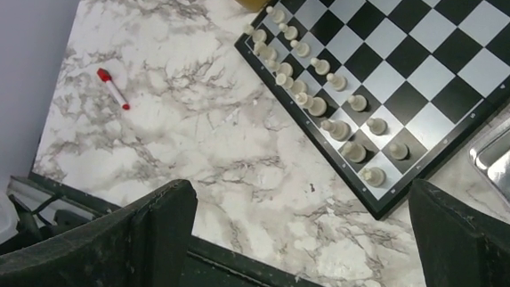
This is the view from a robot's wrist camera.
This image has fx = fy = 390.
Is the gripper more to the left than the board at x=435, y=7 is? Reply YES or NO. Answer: YES
